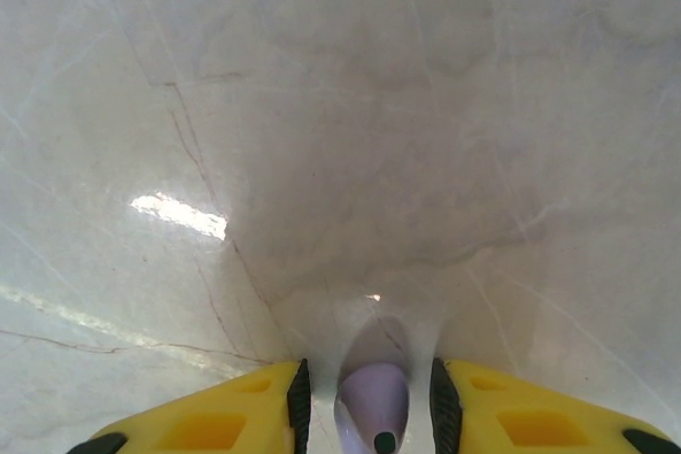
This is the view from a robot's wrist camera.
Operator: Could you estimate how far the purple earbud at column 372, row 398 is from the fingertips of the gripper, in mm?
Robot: 7 mm
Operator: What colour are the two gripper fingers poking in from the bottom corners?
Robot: The gripper fingers are yellow with black tips.
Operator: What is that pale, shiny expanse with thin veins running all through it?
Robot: A marble-look surface
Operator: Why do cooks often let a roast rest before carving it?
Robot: Resting helps the meat hold on to its juices when it is cut.
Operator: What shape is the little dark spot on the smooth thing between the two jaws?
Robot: A rounded oval
